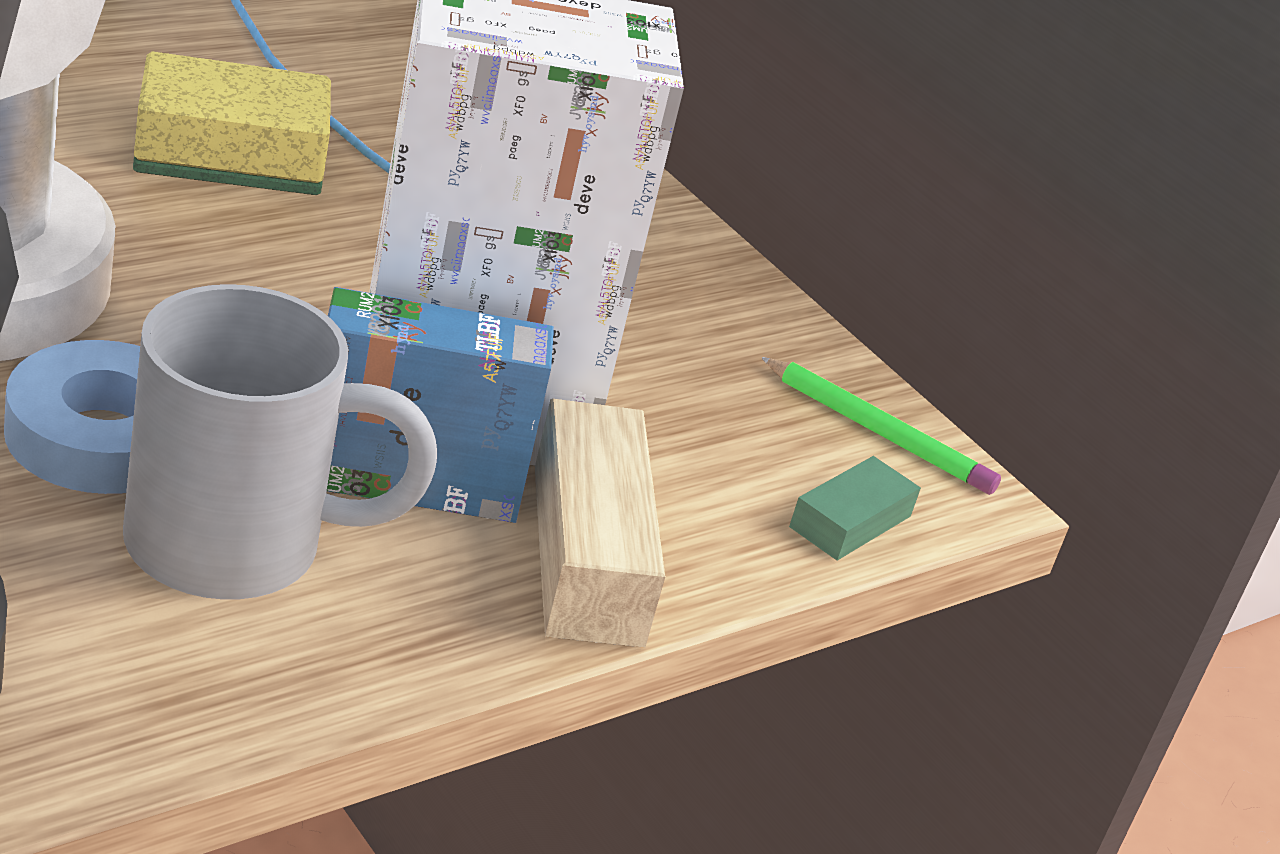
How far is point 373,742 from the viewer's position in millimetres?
724

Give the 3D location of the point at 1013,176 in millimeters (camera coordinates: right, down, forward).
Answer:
(185, -124, 1073)

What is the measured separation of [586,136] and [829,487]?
184 millimetres

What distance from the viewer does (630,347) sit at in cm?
95.2

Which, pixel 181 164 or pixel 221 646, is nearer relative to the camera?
pixel 221 646

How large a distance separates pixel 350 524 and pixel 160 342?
94mm

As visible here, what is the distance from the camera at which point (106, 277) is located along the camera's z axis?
0.88m

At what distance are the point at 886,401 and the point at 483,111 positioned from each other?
10.62 inches

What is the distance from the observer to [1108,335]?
1.04m

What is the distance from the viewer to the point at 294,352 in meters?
0.78

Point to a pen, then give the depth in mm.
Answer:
(886, 425), 930 mm

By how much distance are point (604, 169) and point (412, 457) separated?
0.414ft

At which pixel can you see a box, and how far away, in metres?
(457, 392), 0.798 metres

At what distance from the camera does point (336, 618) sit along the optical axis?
30.26 inches

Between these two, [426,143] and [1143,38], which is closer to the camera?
[426,143]

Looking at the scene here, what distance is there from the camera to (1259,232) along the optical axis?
0.96m

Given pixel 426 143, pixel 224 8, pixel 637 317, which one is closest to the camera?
pixel 426 143

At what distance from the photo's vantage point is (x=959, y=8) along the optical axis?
1081 millimetres

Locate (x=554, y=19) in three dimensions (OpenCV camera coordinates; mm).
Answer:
(-31, -149, 792)
